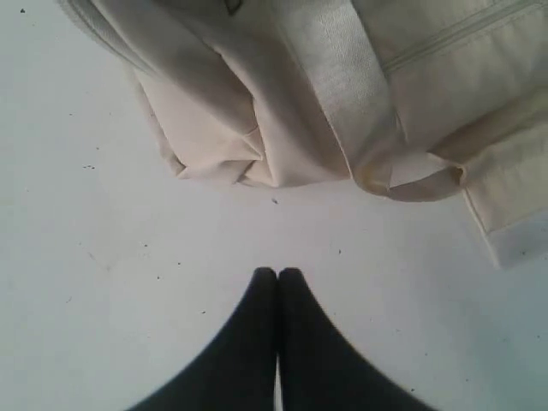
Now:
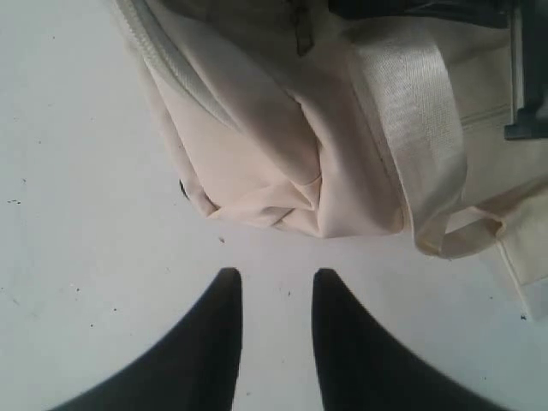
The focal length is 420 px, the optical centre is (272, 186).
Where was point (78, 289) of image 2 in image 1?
[145, 244]
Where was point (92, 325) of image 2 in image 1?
[158, 277]
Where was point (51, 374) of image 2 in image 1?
[123, 319]
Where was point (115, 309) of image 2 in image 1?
[178, 262]
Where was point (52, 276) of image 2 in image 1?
[122, 232]
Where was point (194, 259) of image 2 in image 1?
[249, 218]
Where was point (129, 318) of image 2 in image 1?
[191, 271]
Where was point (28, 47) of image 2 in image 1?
hidden
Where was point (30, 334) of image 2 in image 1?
[104, 283]
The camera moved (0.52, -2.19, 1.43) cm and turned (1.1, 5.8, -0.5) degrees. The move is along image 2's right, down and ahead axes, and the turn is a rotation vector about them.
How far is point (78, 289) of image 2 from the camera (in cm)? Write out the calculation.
Match in image 1: (145, 244)
Lens distortion: small
Corrected for the turn = (145, 244) rotated by (-1.1, -5.8, 0.5) degrees = (96, 253)
Disparity in y = 253 - 289 = -36 px
Pixels from centre = 253 - 186 = 67 px
Depth = (focal length × move down - pixels from centre × move ahead) / disparity = (420 × (-2.19) - 67 × 1.43) / (-36) = (-919.8 - 95.81) / (-36) = -1015.61 / (-36) = 28.2 cm
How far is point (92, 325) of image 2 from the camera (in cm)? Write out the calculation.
Match in image 1: (158, 277)
Lens distortion: small
Corrected for the turn = (158, 277) rotated by (-1.1, -5.8, 0.5) degrees = (109, 287)
Disparity in y = 287 - 325 = -38 px
Pixels from centre = 287 - 186 = 101 px
Depth = (focal length × move down - pixels from centre × move ahead) / disparity = (420 × (-2.19) - 101 × 1.43) / (-38) = (-919.8 - 144.43) / (-38) = -1064.23 / (-38) = 28.0 cm
